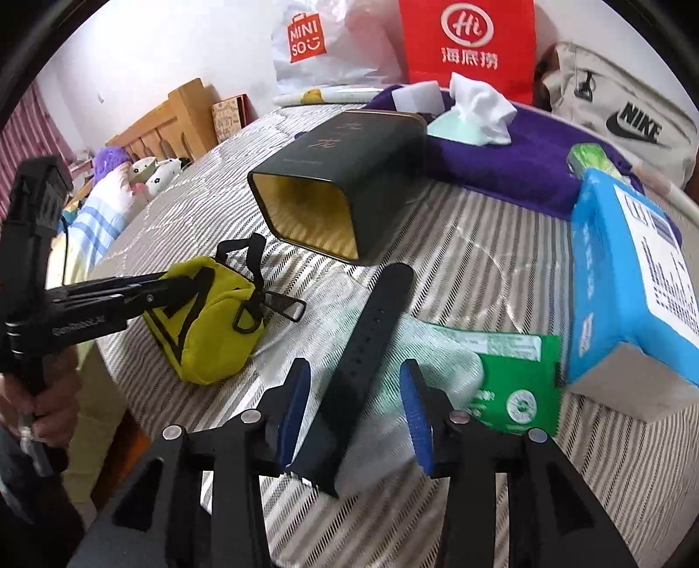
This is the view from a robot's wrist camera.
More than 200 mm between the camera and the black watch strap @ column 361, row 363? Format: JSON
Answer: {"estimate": false}
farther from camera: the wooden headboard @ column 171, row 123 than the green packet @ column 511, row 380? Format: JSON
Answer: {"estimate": true}
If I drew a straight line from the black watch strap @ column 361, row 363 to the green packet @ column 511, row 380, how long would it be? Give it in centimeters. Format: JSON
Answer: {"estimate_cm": 7.7}
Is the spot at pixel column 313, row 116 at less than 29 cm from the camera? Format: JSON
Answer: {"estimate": false}
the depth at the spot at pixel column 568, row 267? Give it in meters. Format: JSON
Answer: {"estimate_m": 0.147}
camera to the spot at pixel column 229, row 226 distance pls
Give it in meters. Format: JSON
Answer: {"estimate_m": 0.219}
